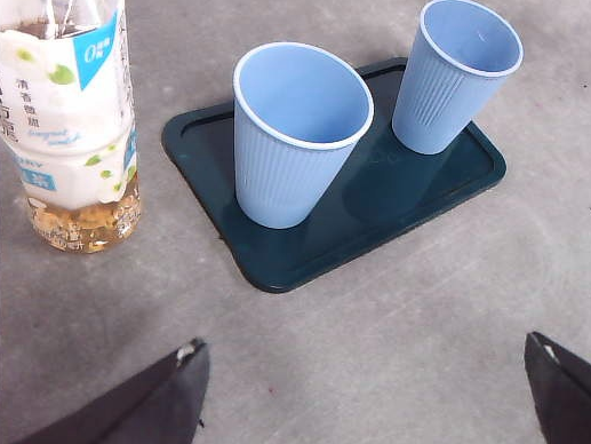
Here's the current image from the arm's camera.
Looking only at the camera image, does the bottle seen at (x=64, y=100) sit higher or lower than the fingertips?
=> Higher
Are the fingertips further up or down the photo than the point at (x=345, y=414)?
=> Up
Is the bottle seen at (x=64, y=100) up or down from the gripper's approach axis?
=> Up
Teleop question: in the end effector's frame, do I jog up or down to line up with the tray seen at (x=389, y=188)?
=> Down
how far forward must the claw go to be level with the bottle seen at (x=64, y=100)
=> 0.120 metres
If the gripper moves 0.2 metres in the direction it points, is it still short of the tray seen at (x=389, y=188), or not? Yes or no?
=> Yes
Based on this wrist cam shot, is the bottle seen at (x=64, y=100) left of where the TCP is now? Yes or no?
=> Yes
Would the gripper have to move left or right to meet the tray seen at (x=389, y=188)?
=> Right
